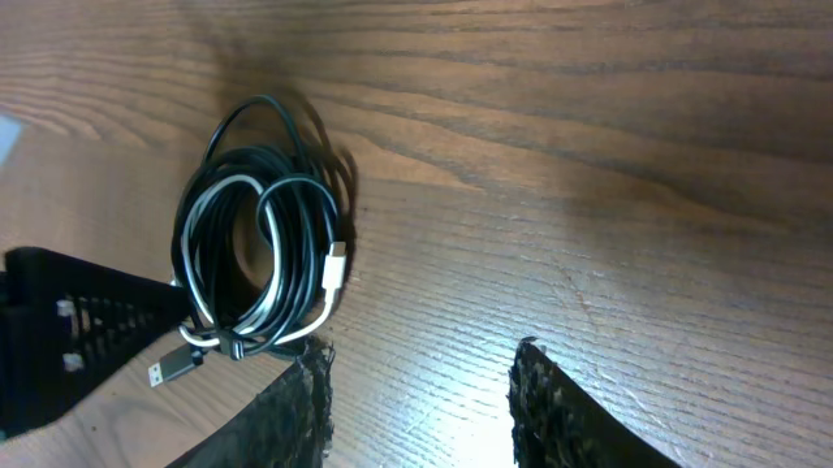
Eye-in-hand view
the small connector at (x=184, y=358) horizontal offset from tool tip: 141 millimetres to the left
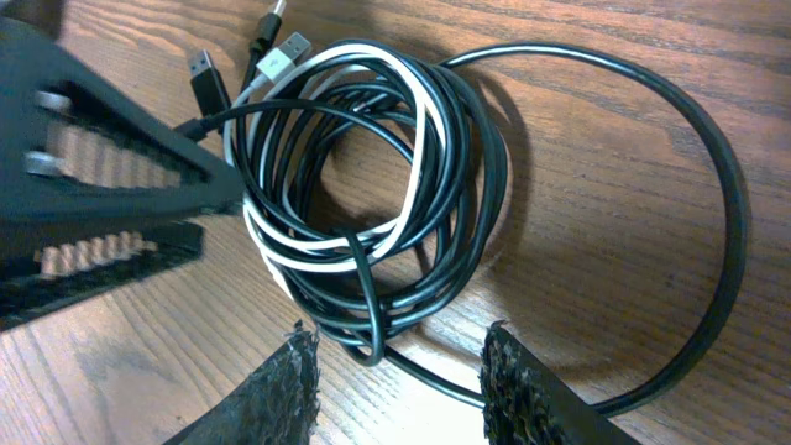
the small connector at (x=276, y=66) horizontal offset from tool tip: 54 millimetres to the left
